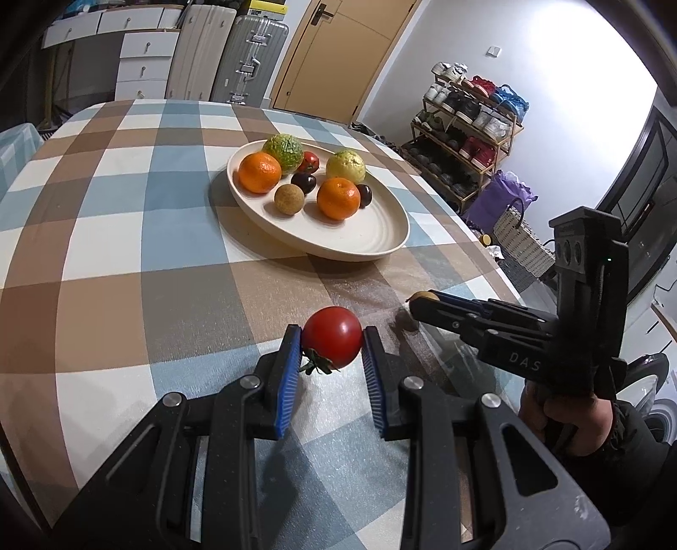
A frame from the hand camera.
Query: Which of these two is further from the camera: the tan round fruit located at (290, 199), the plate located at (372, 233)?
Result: plate
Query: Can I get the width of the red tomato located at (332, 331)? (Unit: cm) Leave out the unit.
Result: 2.8
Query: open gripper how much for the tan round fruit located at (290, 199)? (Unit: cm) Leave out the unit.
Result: 2.7
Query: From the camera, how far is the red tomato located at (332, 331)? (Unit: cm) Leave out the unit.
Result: 11.4
